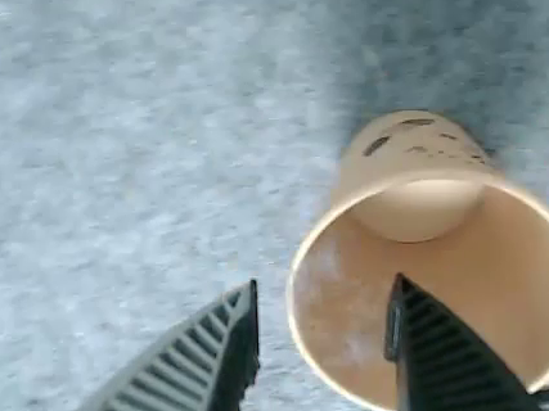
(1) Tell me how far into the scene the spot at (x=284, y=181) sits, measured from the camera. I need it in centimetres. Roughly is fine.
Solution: 22cm
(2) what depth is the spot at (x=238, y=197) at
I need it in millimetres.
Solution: 222mm
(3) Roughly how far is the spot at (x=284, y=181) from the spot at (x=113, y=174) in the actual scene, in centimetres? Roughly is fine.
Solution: 7cm
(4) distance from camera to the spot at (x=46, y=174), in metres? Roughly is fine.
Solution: 0.23m
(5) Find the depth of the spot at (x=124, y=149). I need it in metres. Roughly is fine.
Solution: 0.22m
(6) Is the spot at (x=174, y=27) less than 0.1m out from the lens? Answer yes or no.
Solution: no
